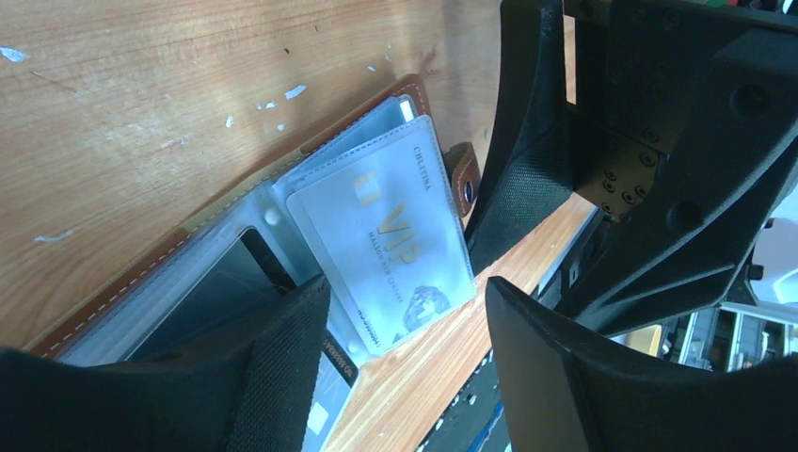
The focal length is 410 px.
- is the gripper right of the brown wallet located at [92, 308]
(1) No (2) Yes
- 2
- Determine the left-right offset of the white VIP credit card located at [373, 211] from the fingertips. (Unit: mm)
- Left 12 mm
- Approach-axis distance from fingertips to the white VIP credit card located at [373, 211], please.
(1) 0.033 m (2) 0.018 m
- 2
